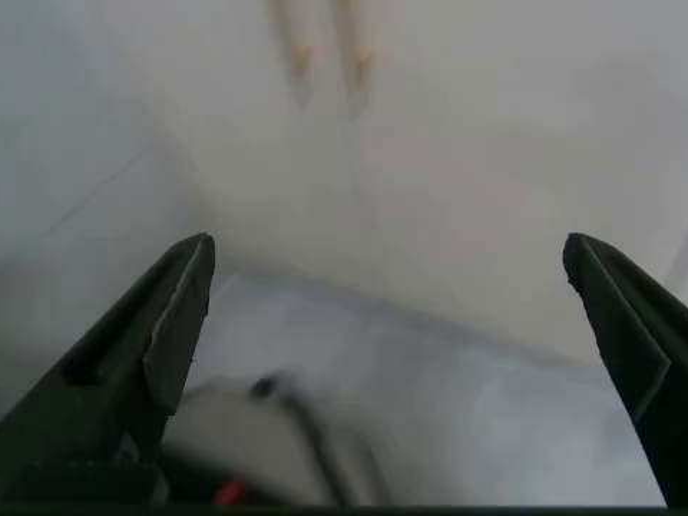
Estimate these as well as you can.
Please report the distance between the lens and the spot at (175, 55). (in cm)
approx. 65 cm

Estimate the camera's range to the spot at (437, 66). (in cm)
approx. 49 cm

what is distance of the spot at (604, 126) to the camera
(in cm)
approx. 46 cm

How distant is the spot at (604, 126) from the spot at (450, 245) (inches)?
approx. 11 in

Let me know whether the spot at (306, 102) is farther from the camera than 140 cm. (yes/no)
no

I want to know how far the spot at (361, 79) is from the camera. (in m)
approx. 0.54 m

